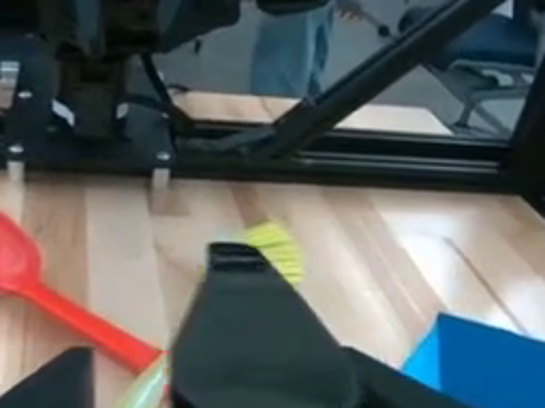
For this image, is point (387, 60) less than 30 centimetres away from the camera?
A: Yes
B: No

B

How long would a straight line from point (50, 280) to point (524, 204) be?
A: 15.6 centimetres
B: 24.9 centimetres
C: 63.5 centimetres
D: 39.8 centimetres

D

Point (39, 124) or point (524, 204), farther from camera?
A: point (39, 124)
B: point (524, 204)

B

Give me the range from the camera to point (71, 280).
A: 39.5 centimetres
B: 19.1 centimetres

A

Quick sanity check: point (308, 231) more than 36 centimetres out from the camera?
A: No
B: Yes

B

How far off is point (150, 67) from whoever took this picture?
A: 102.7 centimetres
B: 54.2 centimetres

B

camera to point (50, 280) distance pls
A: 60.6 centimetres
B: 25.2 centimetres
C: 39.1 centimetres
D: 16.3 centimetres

C

